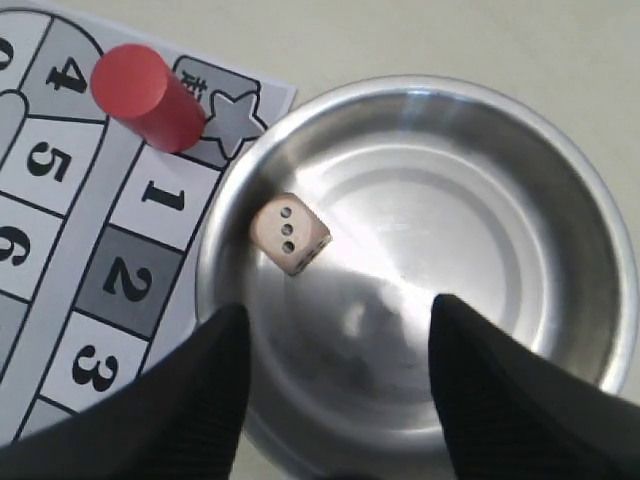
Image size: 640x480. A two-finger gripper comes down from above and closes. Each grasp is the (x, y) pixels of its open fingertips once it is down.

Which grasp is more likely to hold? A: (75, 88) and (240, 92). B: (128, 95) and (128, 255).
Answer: A

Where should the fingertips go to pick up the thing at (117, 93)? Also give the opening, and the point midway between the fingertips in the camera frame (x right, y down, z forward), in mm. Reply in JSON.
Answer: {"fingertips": [[111, 148], [198, 70]], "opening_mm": 56, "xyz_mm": [-79, -54, 239]}

